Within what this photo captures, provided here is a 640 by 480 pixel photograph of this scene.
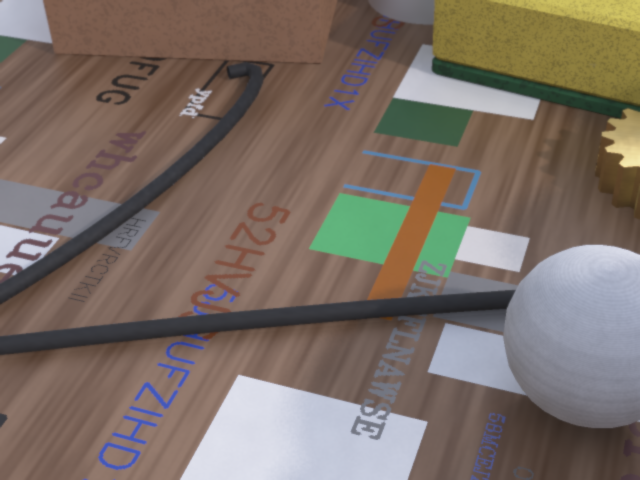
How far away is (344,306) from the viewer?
0.272 metres

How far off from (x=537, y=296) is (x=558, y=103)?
14.5 centimetres

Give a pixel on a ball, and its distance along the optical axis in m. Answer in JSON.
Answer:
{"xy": [579, 336], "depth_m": 0.218}

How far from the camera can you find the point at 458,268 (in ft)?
0.950

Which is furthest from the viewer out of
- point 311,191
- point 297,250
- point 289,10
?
point 289,10

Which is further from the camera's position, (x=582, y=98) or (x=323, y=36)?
(x=323, y=36)

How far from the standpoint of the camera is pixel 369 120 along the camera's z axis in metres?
0.351

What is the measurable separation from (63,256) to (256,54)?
126mm

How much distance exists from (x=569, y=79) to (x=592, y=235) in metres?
0.071

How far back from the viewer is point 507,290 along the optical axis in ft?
0.901

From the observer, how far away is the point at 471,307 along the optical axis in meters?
0.273

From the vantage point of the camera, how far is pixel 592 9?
0.332 metres

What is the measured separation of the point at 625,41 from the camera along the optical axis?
1.076 feet

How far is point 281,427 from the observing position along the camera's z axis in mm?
247

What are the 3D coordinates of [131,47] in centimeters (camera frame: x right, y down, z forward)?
(-7.2, -7.4, 38.6)

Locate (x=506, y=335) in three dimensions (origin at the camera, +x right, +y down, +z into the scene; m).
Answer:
(0.044, 0.022, 0.236)

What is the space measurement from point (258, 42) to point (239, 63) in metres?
0.012

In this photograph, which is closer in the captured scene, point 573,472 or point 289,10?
point 573,472
